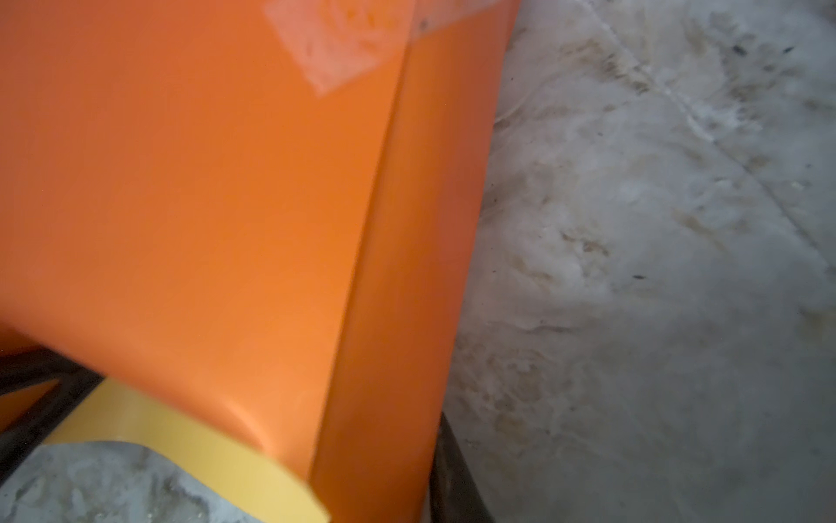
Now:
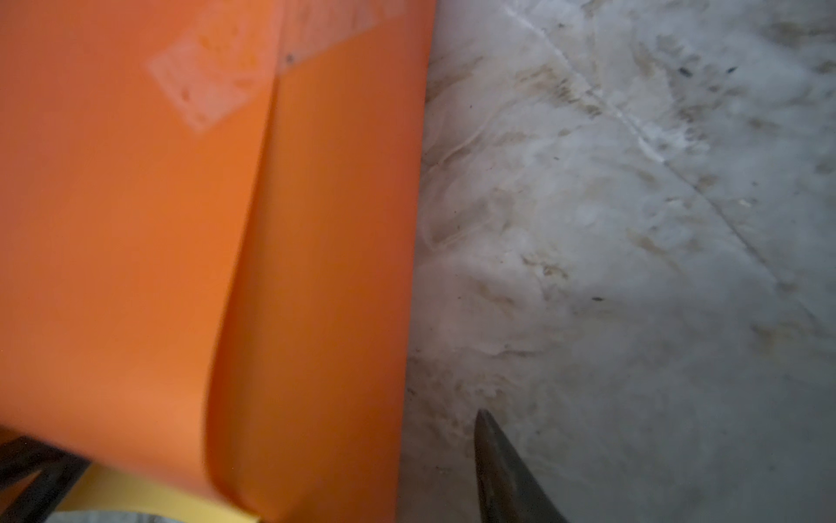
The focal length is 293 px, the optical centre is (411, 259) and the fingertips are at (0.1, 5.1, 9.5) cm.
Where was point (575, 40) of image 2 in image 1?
[624, 15]
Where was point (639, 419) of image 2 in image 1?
[678, 399]
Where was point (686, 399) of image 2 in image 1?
[728, 380]
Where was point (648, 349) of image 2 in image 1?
[691, 329]
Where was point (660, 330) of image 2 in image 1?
[703, 310]
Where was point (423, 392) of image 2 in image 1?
[453, 365]
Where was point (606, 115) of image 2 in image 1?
[654, 92]
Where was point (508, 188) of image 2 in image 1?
[549, 163]
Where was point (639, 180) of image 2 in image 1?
[686, 158]
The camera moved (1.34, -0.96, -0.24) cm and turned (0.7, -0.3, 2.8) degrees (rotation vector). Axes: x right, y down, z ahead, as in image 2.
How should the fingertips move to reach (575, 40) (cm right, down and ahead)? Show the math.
Same point in image 1: (624, 15)
Lens distortion: small
Corrected for the turn = (624, 15) rotated by (-0.7, 0.3, -2.8) degrees = (612, 10)
Shift in x = 612 − 575 = 37 px
Pixels from centre = 612 − 411 = 201 px
Depth = (focal length × move right − pixels from centre × move ahead) / shift = (293 × 1.34 − 201 × (-0.24)) / 37 = (392.62 − (-48.24)) / 37 = 440.86 / 37 = 11.9 cm
Right of the camera ≈ 6.7 cm
Down from the camera ≈ -8.3 cm
Offset = (right, down, depth) − fingertips = (6.7, -8.3, 11.9) − (0.1, 5.1, 9.5) = (6.6, -13.4, 2.4) cm
Between the fingers? no
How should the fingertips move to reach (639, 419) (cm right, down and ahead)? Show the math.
Same point in image 1: (678, 399)
Lens distortion: small
Corrected for the turn = (678, 399) rotated by (-0.7, 0.3, -2.8) degrees = (689, 391)
Shift in x = 689 − 639 = 50 px
Pixels from centre = 689 − 411 = 278 px
Depth = (focal length × move right − pixels from centre × move ahead) / shift = (293 × 1.34 − 278 × (-0.24)) / 50 = (392.62 − (-66.72)) / 50 = 459.34 / 50 = 9.2 cm
Right of the camera ≈ 7.2 cm
Down from the camera ≈ 4.7 cm
Offset = (right, down, depth) − fingertips = (7.2, 4.7, 9.2) − (0.1, 5.1, 9.5) = (7.1, -0.4, -0.3) cm
Between the fingers? no
